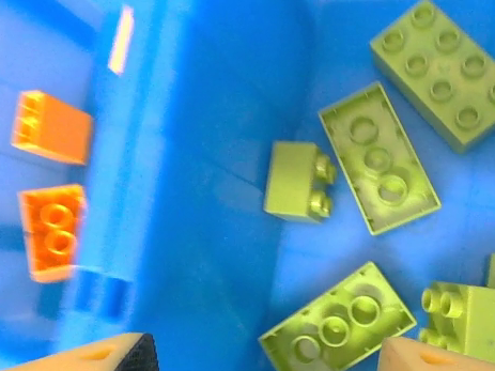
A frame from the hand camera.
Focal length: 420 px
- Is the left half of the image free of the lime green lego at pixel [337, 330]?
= yes
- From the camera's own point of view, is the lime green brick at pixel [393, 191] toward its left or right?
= right
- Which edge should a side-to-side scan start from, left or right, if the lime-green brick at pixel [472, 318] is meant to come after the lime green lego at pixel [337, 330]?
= left
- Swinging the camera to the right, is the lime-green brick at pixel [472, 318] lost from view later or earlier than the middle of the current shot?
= later
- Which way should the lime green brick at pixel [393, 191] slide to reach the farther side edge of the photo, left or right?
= left
